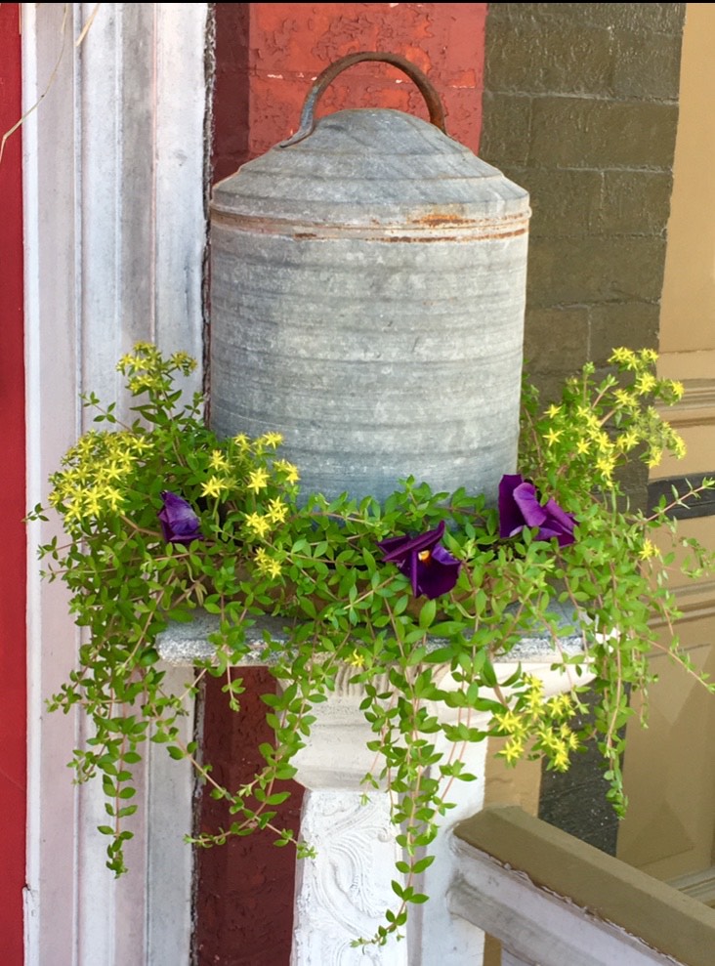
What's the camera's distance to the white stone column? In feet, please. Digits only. 6.0
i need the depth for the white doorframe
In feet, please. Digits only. 6.7
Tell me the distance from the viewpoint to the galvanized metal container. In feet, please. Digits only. 5.3
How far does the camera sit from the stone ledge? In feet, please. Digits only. 5.4
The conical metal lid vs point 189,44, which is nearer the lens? conical metal lid
